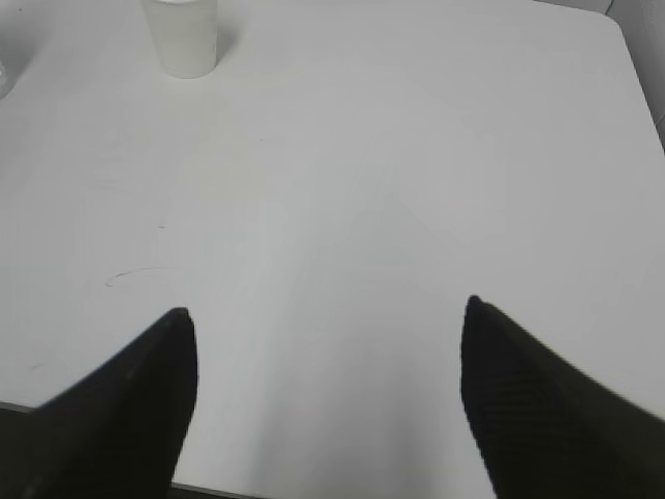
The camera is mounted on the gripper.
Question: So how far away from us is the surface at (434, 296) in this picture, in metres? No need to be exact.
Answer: 0.38 metres

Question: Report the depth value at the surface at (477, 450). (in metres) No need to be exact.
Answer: 0.32 metres

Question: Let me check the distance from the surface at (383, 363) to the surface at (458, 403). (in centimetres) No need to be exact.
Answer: 5 centimetres

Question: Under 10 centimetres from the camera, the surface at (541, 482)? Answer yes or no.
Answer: Yes

